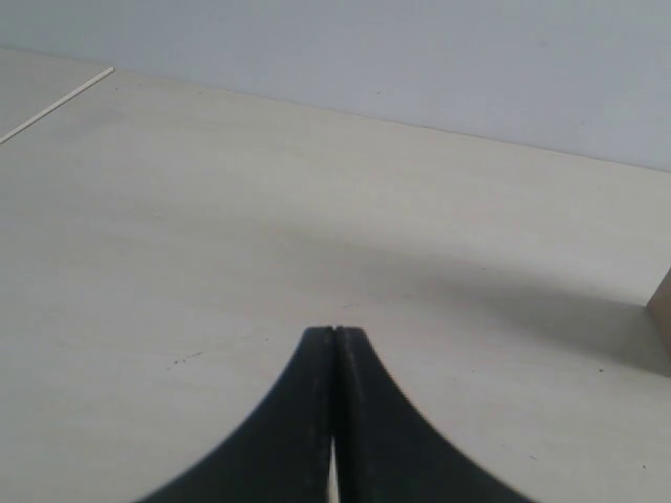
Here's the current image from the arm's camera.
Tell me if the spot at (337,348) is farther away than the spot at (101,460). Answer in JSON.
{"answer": false}

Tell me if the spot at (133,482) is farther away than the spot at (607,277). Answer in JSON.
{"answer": false}

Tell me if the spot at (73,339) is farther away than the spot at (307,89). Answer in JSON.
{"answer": false}

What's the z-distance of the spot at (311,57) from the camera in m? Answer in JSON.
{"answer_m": 0.634}

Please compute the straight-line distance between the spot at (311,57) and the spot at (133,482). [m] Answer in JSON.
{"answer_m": 0.509}

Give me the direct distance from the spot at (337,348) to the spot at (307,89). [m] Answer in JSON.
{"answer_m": 0.592}

